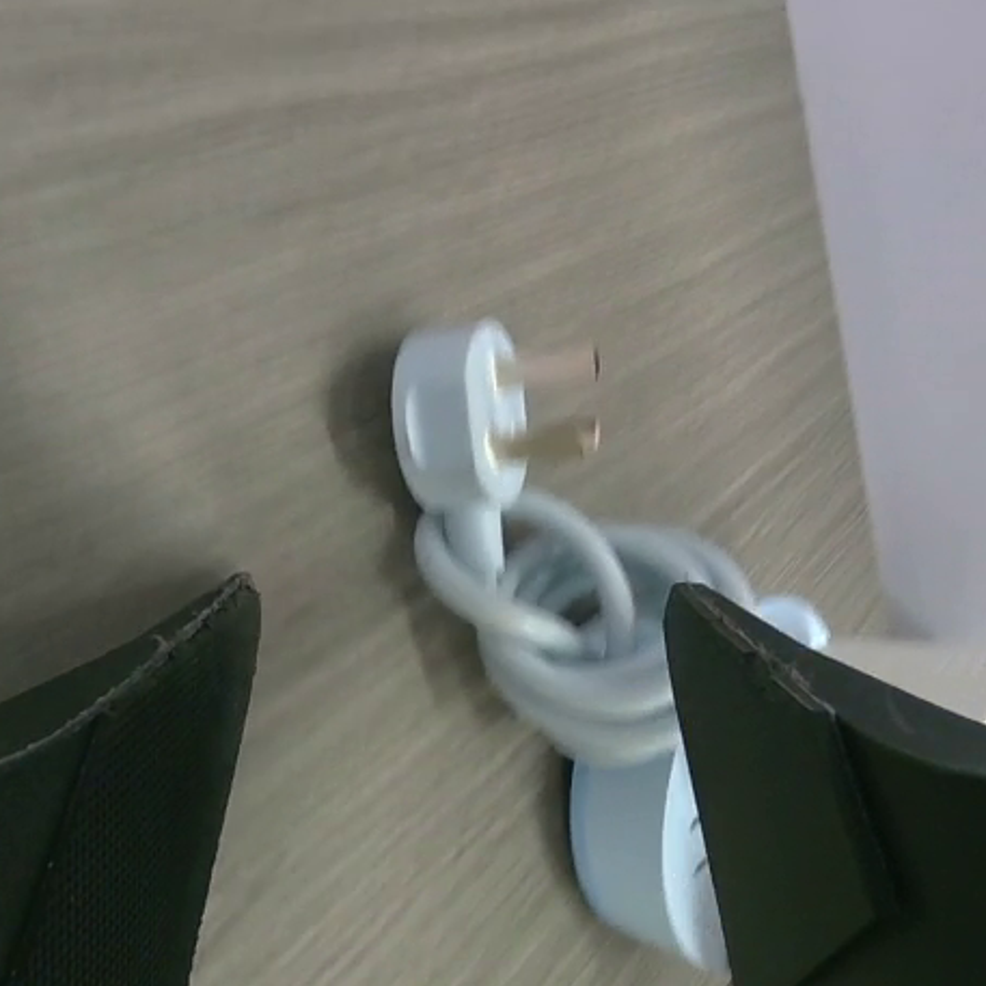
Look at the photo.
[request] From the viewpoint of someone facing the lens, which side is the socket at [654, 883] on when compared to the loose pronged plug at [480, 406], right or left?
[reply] left
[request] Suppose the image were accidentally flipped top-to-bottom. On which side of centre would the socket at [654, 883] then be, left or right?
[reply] right
